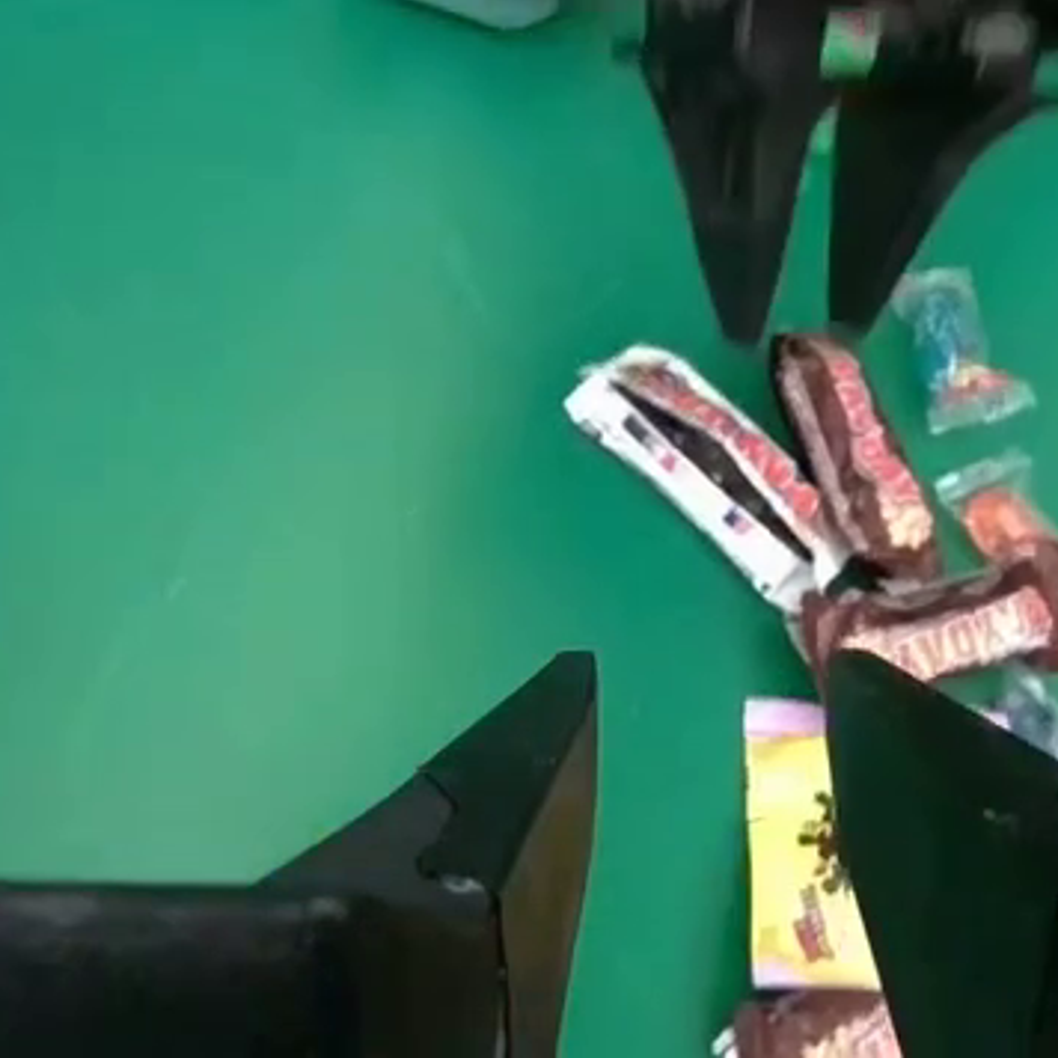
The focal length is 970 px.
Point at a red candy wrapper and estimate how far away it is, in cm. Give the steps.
Position in the image: (854, 453)
Opposite edges: (794, 336), (913, 579)
Size in the image = sqrt((913 - 794)^2 + (579 - 336)^2) = 271 px
Real size ≈ 9.2 cm
Distance from the camera = focal length * real size / size in the image = 970 * 9.2 / 271 = 32.9 cm
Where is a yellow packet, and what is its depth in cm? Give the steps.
Position in the image: (806, 922)
Opposite edges: (803, 706), (816, 988)
Size in the image = sqrt((816 - 803)^2 + (988 - 706)^2) = 282 px
Real size ≈ 7.8 cm
Distance from the camera = focal length * real size / size in the image = 970 * 7.8 / 282 = 26.8 cm
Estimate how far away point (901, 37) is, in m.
0.25
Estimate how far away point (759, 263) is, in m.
0.24
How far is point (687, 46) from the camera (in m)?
0.21
